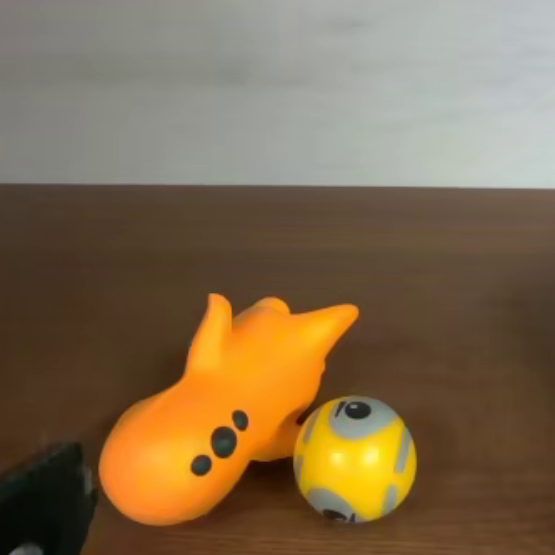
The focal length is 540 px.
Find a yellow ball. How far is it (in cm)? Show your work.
Pixel: (354, 455)
Edges: (355, 397), (355, 522)
Size in the image = 522 - 397 = 125 px
True size ≈ 5.5 cm
Depth = focal length * true size / size in the image = 540 * 5.5 / 125 = 23.8 cm
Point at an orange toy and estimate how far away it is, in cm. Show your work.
Pixel: (215, 424)
Edges: (141, 523), (295, 315)
Size in the image = sqrt((295 - 141)^2 + (523 - 315)^2) = 259 px
True size ≈ 12.8 cm
Depth = focal length * true size / size in the image = 540 * 12.8 / 259 = 26.7 cm
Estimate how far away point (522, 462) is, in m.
0.292
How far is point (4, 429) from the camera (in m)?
0.313
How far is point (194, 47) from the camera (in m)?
0.549
